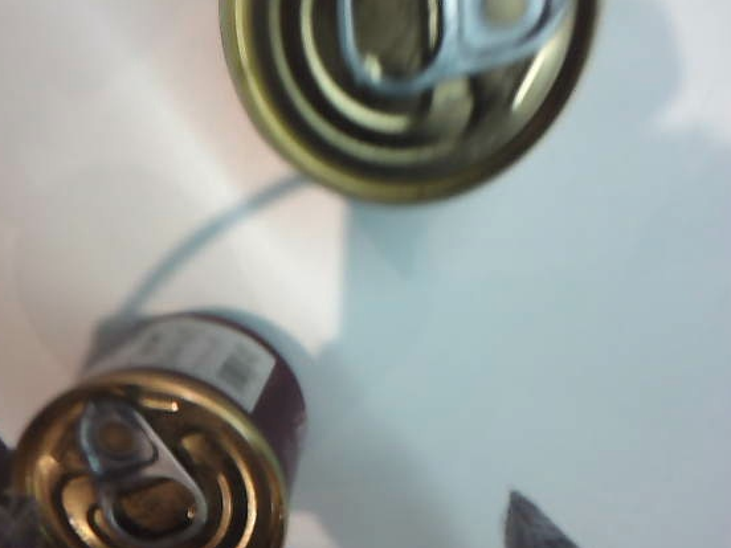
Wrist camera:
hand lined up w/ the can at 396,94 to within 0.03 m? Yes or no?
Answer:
no
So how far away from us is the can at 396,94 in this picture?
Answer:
0.093 m
